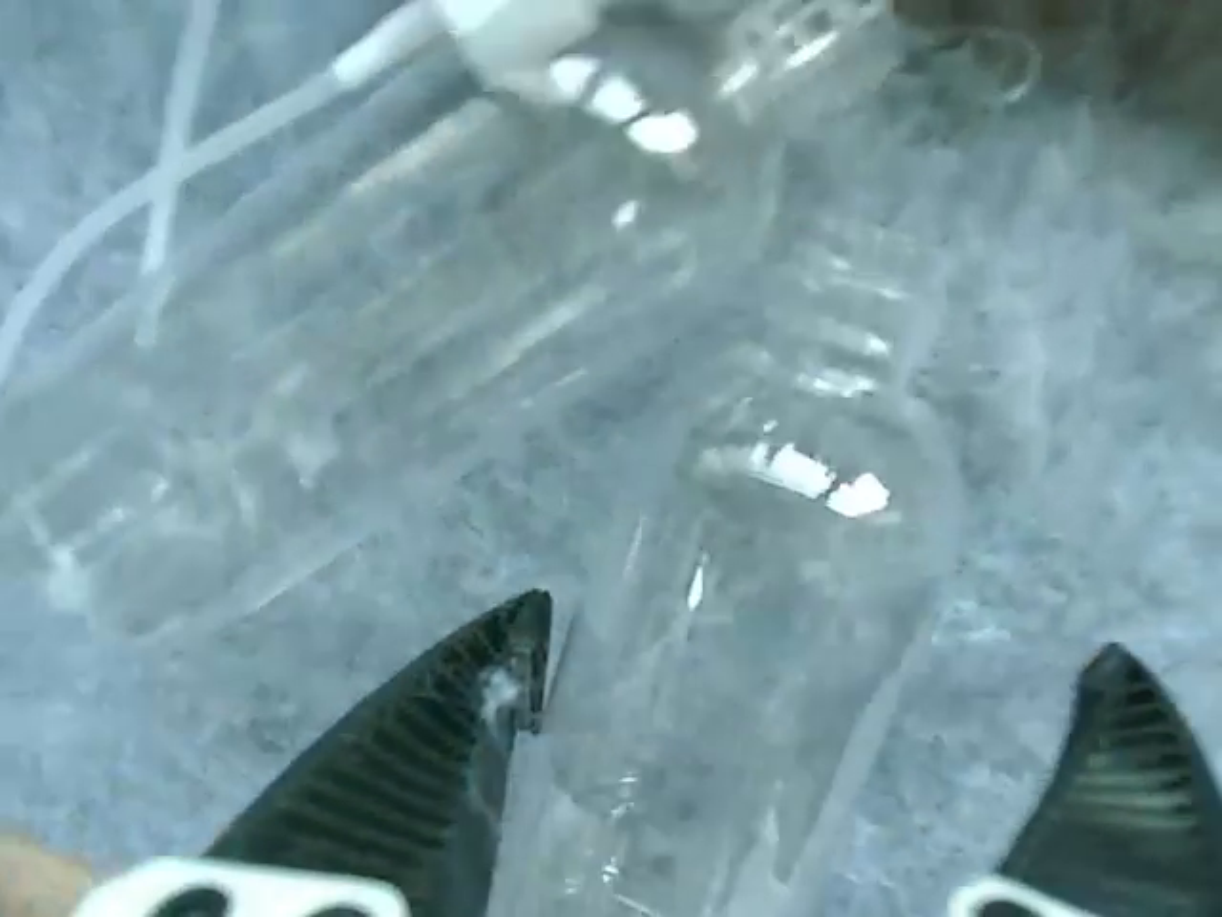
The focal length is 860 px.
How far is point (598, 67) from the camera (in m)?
0.116
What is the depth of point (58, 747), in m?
0.156
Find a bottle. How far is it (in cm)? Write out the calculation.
Position in the image: (770, 606)
Edges: (635, 538), (903, 658)
Apparent size = sqrt((903 - 635)^2 + (658 - 538)^2) = 294 px
Physical size ≈ 4.3 cm
Depth = focal length * physical size / apparent size = 860 * 4.3 / 294 = 12.6 cm
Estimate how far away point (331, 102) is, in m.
0.124
